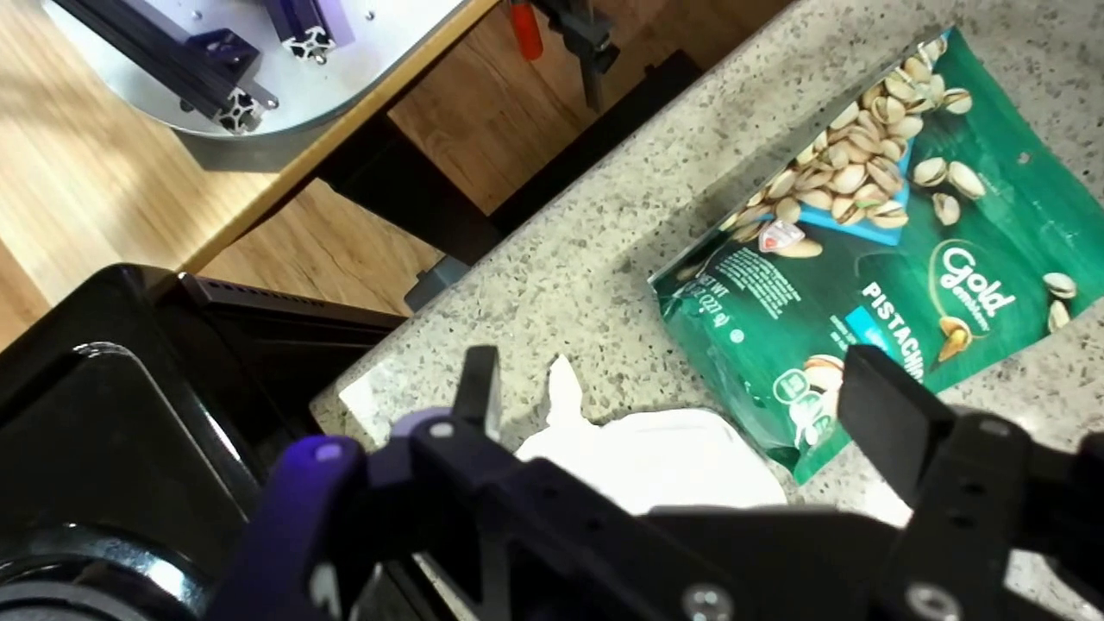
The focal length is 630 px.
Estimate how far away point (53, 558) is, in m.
0.290
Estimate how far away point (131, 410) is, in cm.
28.9
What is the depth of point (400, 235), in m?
1.194
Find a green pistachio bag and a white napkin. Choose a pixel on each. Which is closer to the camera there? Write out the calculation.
Green pistachio bag: pixel (941, 266), depth ≈ 27.5 cm
White napkin: pixel (668, 458), depth ≈ 30.8 cm
Depths: 27.5 < 30.8
Closer to the camera: green pistachio bag
